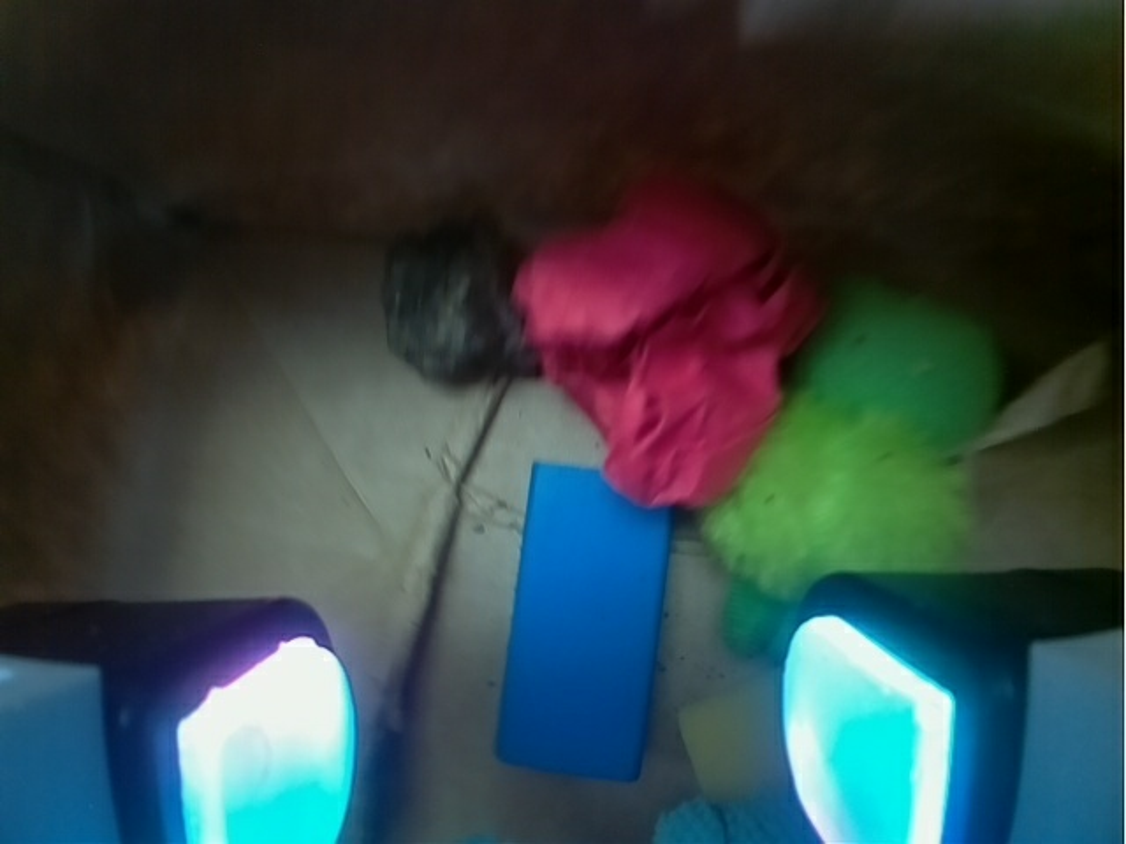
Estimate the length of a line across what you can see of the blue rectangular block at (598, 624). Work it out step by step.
Actual size ~ 2.9 cm
Edges: (515, 613), (661, 634)
Apparent size = sqrt((661 - 515)**2 + (634 - 613)**2) = 148 px
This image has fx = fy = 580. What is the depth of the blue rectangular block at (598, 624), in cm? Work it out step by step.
Depth = focal length * actual size / apparent size = 580 * 2.9 / 148 = 11.4 cm
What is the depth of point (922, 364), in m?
0.090
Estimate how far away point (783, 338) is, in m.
0.093
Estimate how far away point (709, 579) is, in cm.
11.9
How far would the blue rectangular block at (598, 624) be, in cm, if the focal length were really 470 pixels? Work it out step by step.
Depth = focal length * actual size / apparent size = 470 * 2.9 / 148 = 9.2 cm
